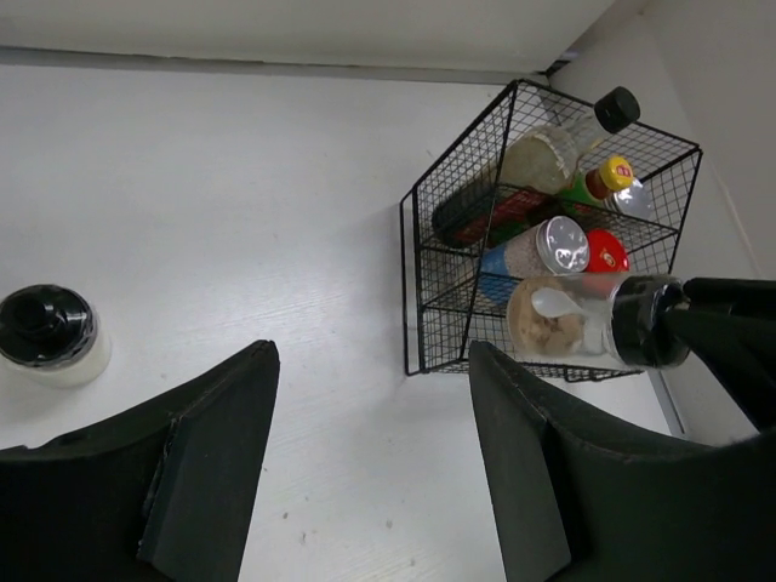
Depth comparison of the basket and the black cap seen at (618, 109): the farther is the basket.
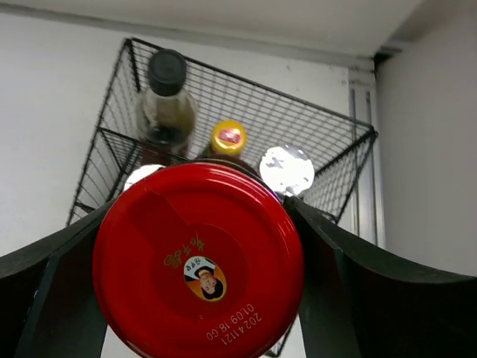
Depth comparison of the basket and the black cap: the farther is the basket.
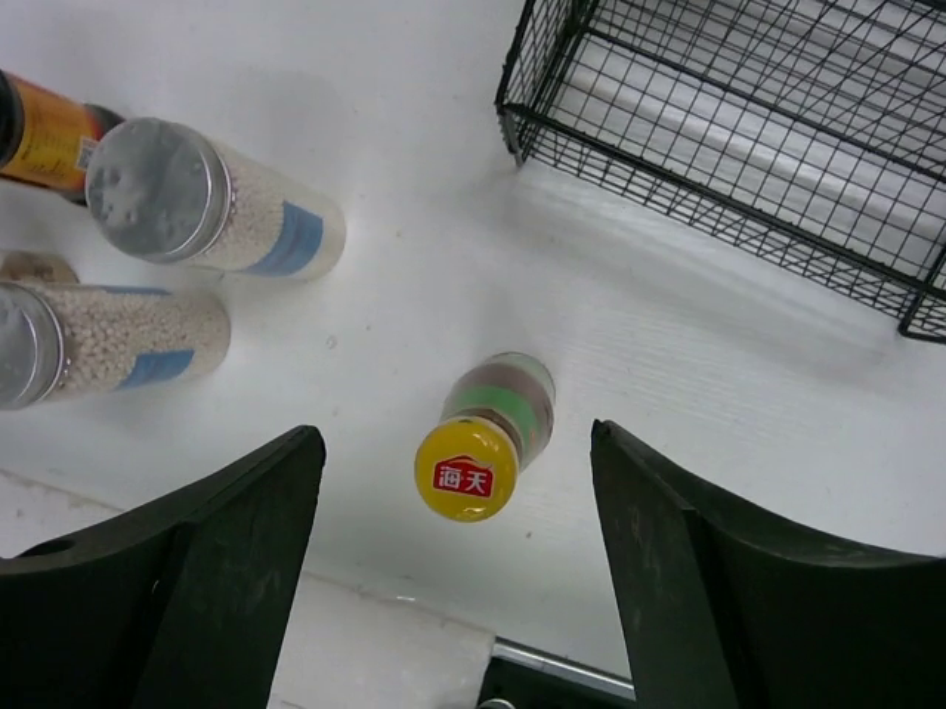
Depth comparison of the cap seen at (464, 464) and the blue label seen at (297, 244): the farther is the blue label.
